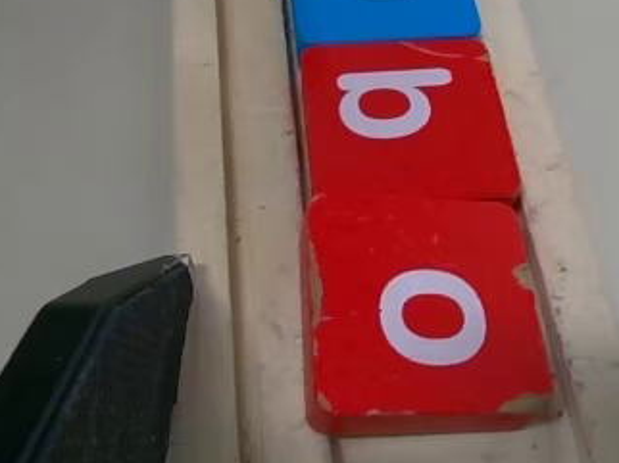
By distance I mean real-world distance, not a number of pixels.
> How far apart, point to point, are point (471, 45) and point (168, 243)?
About 5.6 centimetres, straight-line.
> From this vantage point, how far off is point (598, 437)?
Point (598, 437) sits about 9.5 centimetres away.
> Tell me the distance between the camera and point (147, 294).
8.4 centimetres.
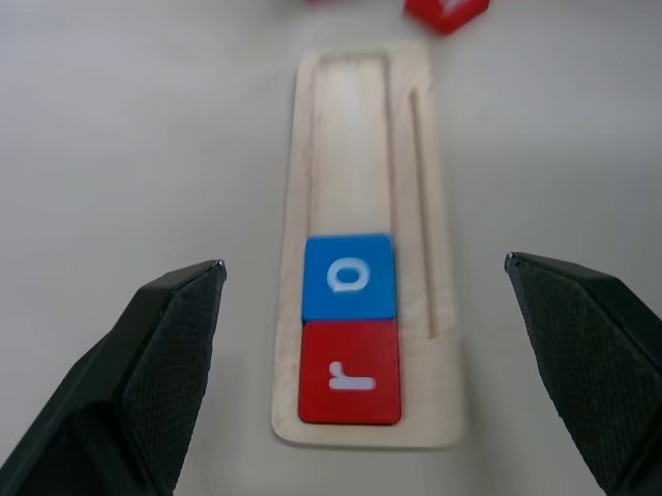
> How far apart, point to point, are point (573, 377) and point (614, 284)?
About 1.9 centimetres, straight-line.
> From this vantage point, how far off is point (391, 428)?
Point (391, 428) sits about 12.3 centimetres away.
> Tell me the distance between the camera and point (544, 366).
8.6 centimetres.
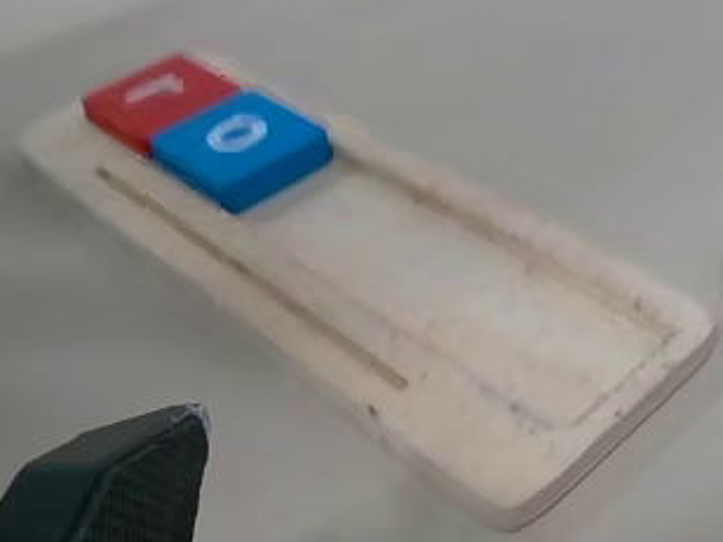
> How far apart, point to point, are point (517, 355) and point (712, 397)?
About 3.4 centimetres, straight-line.
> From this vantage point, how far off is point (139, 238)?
Point (139, 238) sits about 20.4 centimetres away.
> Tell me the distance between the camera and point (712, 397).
15.0 centimetres.
